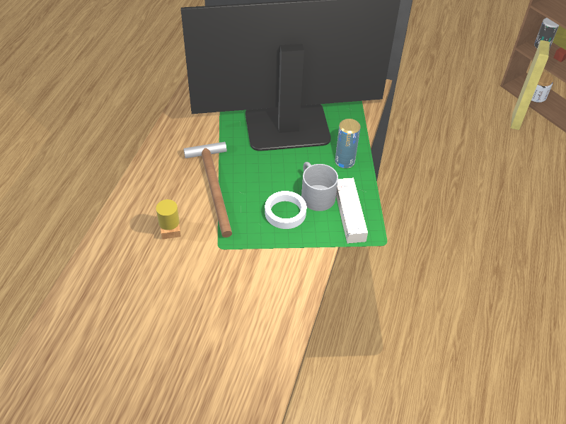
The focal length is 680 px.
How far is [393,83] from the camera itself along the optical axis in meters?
2.07

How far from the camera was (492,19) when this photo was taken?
334.2cm

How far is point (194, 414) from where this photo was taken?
1.36 m

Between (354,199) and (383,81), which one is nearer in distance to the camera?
(354,199)

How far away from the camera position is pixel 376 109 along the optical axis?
1942 millimetres

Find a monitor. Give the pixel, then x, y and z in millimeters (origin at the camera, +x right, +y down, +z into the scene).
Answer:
(287,63), at (11, -365, 1678)

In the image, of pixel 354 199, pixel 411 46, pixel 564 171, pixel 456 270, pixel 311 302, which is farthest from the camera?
pixel 411 46

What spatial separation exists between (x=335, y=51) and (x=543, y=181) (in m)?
1.33

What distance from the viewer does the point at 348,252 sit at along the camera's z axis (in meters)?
2.42

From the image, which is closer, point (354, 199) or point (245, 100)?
point (354, 199)

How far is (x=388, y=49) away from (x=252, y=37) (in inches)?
13.75

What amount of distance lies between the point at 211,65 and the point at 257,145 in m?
0.26

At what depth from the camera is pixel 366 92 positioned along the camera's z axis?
182.4 centimetres

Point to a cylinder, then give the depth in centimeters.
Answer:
[168, 214], 157.9 centimeters

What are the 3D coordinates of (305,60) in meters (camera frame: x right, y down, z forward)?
(0.058, -0.380, 1.713)

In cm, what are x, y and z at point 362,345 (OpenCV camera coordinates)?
(25.4, 42.8, 218.5)

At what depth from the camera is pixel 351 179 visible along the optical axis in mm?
1719

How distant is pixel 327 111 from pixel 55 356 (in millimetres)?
980

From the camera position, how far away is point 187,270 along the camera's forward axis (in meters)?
1.57
